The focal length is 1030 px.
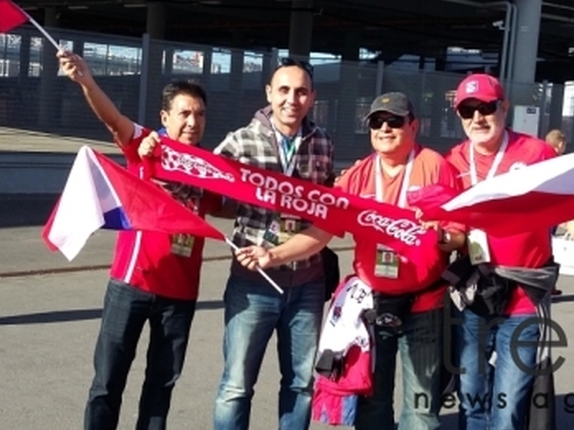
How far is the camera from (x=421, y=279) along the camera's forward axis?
14.9ft

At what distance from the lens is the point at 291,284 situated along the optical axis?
4708mm

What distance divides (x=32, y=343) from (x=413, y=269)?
12.2 feet

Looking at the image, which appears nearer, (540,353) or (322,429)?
(540,353)

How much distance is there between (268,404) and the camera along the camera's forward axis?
6.35 metres

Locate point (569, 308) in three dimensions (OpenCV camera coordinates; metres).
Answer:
(2.66, 0.88, 9.63)

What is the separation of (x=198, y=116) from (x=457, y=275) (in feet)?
4.61

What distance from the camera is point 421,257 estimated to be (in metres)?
4.50

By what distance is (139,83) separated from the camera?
681 inches

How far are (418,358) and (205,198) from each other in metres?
1.24

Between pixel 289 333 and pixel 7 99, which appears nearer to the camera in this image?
pixel 289 333

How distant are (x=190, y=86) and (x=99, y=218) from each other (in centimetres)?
76

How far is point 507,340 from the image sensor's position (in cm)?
453

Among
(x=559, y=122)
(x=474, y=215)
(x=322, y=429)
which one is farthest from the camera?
(x=559, y=122)

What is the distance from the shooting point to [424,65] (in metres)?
45.4

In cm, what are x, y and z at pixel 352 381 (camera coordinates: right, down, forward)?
(29, 73, 455)

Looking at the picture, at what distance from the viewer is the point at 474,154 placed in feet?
15.7

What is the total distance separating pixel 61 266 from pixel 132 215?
240 inches

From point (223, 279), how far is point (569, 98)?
16897 mm

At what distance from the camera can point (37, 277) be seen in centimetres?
982

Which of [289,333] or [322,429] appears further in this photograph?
[322,429]

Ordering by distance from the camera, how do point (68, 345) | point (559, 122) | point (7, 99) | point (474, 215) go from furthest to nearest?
point (559, 122)
point (7, 99)
point (68, 345)
point (474, 215)

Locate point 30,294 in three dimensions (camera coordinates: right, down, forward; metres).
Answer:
(-2.21, 0.68, 9.04)
